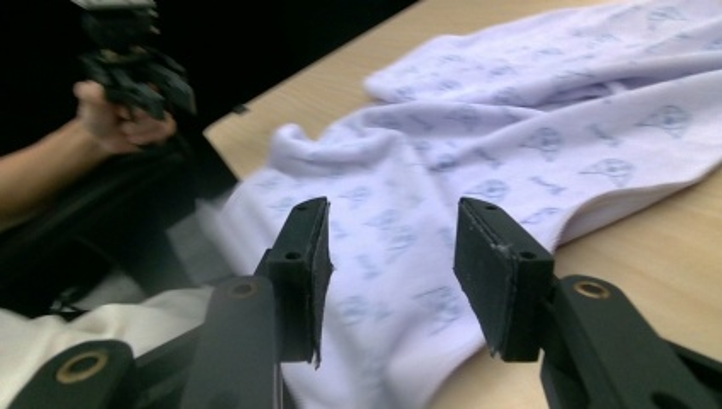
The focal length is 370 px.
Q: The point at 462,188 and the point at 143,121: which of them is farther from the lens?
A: point at 143,121
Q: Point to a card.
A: not in view
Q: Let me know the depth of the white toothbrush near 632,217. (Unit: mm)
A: can't see any white toothbrush
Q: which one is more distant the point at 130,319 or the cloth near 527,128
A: point at 130,319
